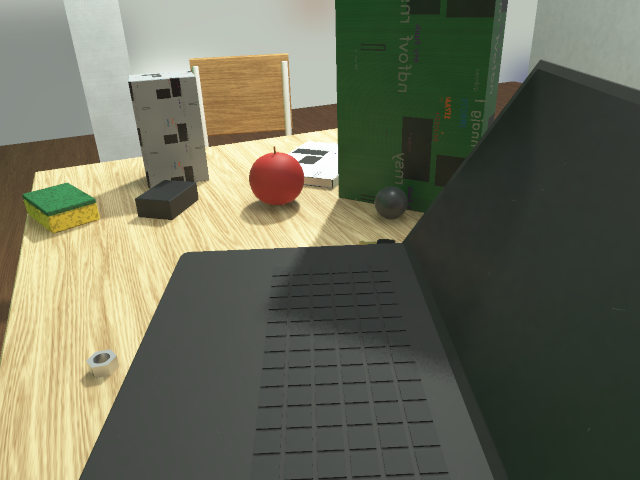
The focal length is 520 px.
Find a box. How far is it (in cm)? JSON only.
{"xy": [169, 126], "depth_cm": 73.2}
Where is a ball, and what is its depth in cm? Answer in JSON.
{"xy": [391, 202], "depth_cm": 60.8}
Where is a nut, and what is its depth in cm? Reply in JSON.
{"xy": [102, 363], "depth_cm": 38.9}
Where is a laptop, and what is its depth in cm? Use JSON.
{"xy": [418, 327], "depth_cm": 41.3}
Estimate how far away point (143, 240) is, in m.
0.602
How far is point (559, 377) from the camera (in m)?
0.279
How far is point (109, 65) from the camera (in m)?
1.632
